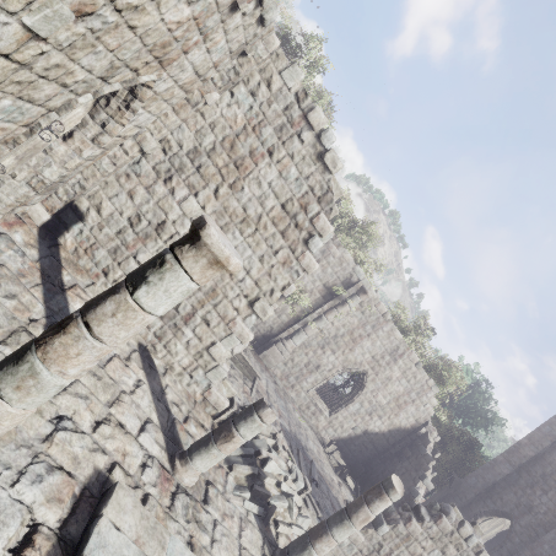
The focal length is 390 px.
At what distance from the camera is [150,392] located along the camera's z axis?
9042 mm

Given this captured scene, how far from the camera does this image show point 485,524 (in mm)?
23582

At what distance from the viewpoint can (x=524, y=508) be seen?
22568 millimetres

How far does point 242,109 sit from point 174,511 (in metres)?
8.61

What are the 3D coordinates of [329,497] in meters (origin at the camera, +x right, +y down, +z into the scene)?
(2.12, 8.89, 15.56)

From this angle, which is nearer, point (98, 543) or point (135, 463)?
point (98, 543)

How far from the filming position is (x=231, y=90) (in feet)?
31.0

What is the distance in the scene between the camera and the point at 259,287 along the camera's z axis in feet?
33.7

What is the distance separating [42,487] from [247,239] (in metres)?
6.44

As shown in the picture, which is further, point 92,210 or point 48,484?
point 92,210

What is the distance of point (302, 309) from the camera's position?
20.6 metres

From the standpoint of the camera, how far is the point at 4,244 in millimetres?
7888

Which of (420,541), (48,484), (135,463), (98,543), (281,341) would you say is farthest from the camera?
(281,341)

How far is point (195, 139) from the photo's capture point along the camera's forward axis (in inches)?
376

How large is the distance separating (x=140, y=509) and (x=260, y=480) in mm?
4887

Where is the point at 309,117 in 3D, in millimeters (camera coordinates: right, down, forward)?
(802, -3870, 9541)

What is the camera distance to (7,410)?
3.78 meters

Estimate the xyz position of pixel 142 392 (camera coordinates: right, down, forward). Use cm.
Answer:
(-293, 251, 878)

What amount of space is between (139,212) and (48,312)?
10.3 ft

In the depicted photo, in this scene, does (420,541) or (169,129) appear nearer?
(169,129)

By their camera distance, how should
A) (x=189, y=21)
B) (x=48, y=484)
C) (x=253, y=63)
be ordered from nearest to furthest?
(x=48, y=484)
(x=189, y=21)
(x=253, y=63)

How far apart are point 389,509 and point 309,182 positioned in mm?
10681

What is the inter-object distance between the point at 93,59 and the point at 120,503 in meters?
6.18
